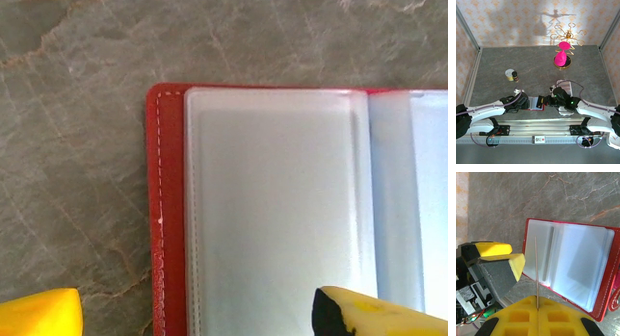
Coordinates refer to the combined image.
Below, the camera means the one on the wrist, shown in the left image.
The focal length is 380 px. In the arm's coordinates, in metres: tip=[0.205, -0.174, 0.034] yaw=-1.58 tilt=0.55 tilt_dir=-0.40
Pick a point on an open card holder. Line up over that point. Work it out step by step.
Open card holder: at (157, 224)
Where the gripper would land: (181, 291)
Offset right in the image: about -0.006 m
Offset up in the image: about 0.019 m
Image right, in the arm's axes = (cos(yaw), sin(yaw)) = (cos(-1.58), sin(-1.58)) = (-0.009, -1.000)
Image up, in the arm's axes = (-sin(yaw), cos(yaw)) = (1.000, -0.009)
Move = offset right * image right + offset up * image up = -0.006 * (-0.009, -1.000) + 0.019 * (1.000, -0.009) = (0.019, 0.006) m
Goal = tip + move = (0.205, -0.174) + (0.019, 0.006) = (0.224, -0.168) m
Length of the move = sqrt(0.019^2 + 0.006^2) = 0.01992 m
Lined up before moving (within 0.02 m)? 0.01992 < 0.02, so yes
